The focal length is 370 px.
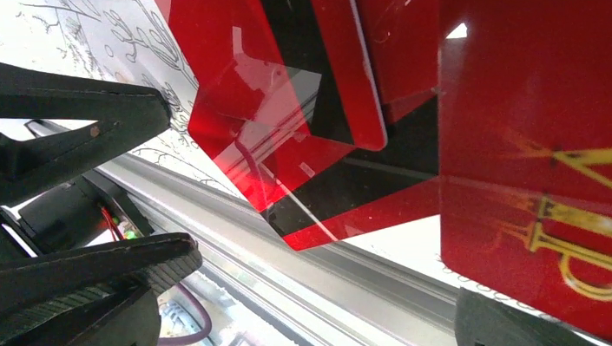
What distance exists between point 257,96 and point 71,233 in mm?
332

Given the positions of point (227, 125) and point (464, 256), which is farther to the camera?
point (227, 125)

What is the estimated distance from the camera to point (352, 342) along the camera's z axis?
138 millimetres

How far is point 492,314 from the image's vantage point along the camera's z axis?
7.2 centimetres

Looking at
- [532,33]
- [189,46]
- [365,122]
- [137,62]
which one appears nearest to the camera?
[532,33]

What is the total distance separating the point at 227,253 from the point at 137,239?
104 millimetres

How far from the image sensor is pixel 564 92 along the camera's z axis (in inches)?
1.46

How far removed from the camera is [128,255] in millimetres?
85

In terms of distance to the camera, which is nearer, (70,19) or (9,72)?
(9,72)

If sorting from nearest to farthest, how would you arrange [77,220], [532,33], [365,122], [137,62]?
[532,33], [365,122], [137,62], [77,220]

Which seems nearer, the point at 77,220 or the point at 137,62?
the point at 137,62

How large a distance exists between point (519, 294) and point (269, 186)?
0.065 m

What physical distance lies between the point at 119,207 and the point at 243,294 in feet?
0.472

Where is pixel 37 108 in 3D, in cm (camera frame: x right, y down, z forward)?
(-7.5, -1.8, 10.3)

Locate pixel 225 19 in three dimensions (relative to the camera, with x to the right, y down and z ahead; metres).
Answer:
(-0.015, -0.028, 0.068)

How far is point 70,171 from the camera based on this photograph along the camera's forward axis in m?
0.127

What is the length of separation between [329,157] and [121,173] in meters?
0.212

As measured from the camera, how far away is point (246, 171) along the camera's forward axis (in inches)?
4.25

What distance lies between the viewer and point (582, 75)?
3.5 cm

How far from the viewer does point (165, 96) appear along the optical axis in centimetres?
11.5

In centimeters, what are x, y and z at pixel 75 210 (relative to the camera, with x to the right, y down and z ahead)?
(-20.9, 3.4, 33.3)

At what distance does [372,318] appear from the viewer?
0.115 metres
